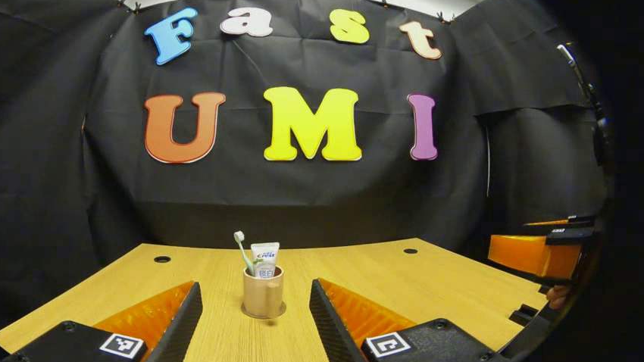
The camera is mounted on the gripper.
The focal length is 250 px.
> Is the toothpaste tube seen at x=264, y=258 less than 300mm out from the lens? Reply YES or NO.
NO.
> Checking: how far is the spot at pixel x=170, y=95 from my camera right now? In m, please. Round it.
0.66m.
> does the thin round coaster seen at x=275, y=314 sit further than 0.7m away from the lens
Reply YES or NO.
NO.
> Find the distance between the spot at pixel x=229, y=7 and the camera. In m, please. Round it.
0.74m.
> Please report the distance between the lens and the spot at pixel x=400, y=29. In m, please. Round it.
0.93m.
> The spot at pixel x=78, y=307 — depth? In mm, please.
204mm.
